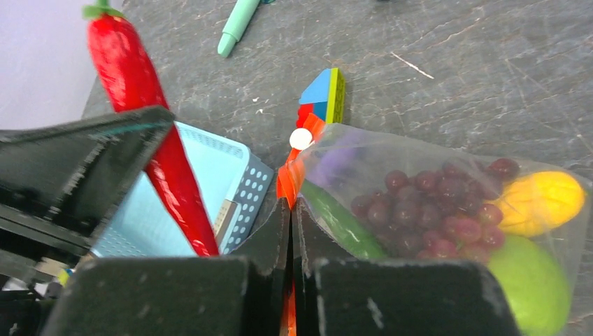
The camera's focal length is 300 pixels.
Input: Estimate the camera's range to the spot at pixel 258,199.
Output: Maybe 0.397 m.
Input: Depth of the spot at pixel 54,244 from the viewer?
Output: 0.140 m from the camera.
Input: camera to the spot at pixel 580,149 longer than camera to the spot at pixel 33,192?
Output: yes
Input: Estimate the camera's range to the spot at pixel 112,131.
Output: 0.159 m or so.
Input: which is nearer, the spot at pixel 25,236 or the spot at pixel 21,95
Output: The spot at pixel 25,236 sits closer.
